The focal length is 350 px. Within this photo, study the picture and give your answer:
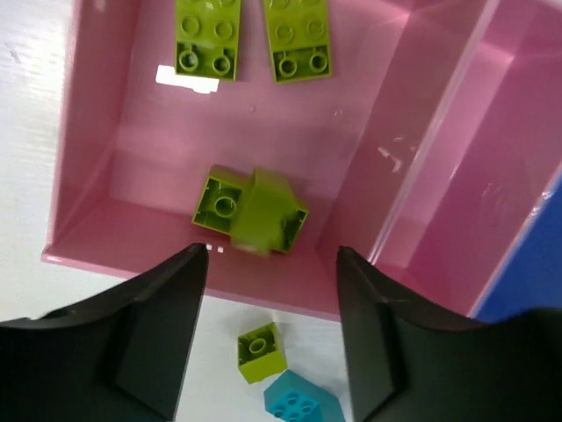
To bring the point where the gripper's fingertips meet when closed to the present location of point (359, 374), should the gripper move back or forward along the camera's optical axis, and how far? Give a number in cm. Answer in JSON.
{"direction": "back", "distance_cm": 5.2}

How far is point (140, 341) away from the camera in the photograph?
8.2 centimetres

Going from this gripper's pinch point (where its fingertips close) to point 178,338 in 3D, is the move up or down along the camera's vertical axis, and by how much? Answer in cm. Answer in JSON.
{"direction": "down", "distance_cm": 2.4}

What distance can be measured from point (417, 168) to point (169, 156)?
14.0 cm

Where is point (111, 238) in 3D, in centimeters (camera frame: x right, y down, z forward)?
(-8.6, 1.2, 17.4)

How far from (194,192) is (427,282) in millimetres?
168

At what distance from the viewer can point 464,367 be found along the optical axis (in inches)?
1.86

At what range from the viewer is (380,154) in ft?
0.618

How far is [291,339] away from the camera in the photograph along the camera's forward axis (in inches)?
10.86

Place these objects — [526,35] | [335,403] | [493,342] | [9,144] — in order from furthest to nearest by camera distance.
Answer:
1. [335,403]
2. [9,144]
3. [526,35]
4. [493,342]

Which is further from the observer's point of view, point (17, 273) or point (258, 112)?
point (17, 273)

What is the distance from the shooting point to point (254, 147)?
21.2 centimetres

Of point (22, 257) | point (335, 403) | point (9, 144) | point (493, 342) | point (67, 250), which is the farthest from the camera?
point (335, 403)

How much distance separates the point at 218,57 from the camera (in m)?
0.171

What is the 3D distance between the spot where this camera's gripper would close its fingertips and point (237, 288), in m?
0.033

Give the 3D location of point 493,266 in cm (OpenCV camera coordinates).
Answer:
(11.7, 2.9, 18.9)

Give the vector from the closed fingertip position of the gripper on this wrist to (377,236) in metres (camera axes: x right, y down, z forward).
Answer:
(0.054, -0.005, 0.022)

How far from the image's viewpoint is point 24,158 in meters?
0.202

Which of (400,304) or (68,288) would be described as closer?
(400,304)

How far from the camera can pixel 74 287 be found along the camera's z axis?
236 mm

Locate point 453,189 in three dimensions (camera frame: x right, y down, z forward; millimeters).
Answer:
(118, -17, 234)

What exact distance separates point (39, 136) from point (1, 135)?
0.020 m

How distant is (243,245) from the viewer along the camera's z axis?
0.636 feet

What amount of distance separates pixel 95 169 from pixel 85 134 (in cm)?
2.6

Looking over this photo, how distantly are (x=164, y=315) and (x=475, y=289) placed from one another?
175 millimetres

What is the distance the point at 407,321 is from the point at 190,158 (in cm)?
17.3

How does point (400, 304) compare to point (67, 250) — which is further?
point (67, 250)
